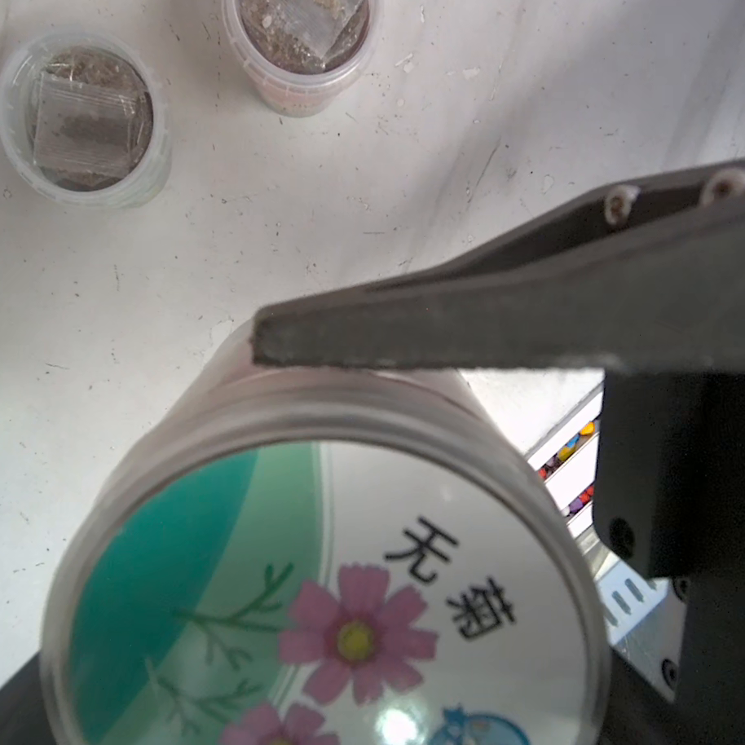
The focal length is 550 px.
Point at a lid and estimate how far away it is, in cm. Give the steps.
Pixel: (323, 662)
Endpoints: (45, 647), (593, 647)
Span in the image = 593 - 45 = 548 px
True span ≈ 7.7 cm
Distance = focal length × true span / span in the image = 550 × 7.7 / 548 = 7.7 cm
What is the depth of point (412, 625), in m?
0.075
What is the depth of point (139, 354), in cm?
30.4
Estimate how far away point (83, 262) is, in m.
0.296
